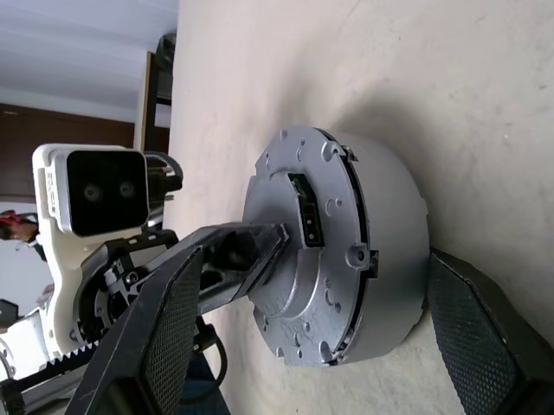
1. Let me know the depth of the spot at (303, 51). Measure in cm. Round it.
about 20 centimeters
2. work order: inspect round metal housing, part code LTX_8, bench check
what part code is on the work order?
LTX_8
3. For the spot at (491, 352) and the motor housing at pixel (346, 259), which is farther from the camera?
the motor housing at pixel (346, 259)
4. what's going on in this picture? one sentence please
a round grey metal housing sits on a pale, worn surface between black textured gripper fingers, with another device with a dark glossy front panel off to the left.
5. Would you say the spot at (325, 212) is behind the spot at (331, 121), depth-wise, from the camera's view? Yes or no?
no
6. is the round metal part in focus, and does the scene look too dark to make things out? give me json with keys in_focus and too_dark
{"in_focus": true, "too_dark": false}
7. Estimate depth: the spot at (389, 341). Measure in cm. Round it.
about 10 centimeters
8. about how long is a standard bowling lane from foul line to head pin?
60 feet, about 18.3 m
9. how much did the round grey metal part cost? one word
unknown
